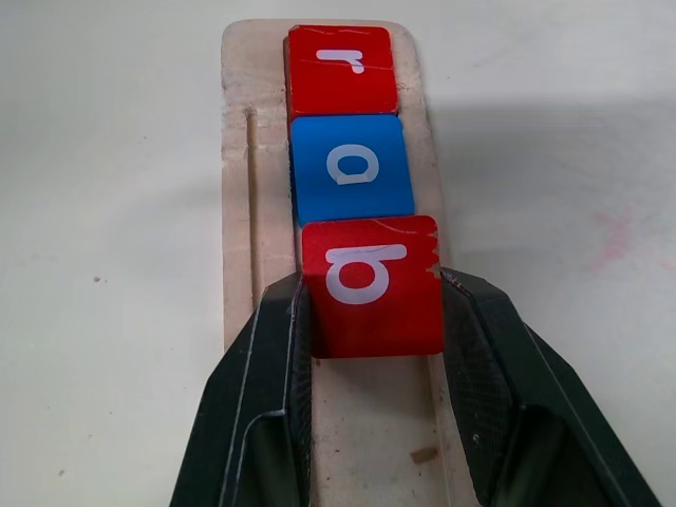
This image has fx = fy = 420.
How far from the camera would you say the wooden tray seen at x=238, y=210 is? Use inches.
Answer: 4.9 inches
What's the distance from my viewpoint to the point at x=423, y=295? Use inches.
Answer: 3.7 inches
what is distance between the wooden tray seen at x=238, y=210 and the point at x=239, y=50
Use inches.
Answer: 2.2 inches
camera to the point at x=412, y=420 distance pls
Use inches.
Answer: 4.2 inches
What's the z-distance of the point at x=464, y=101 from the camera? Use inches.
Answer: 5.8 inches
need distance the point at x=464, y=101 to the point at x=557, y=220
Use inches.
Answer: 2.1 inches
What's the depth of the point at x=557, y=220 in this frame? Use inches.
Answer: 5.4 inches
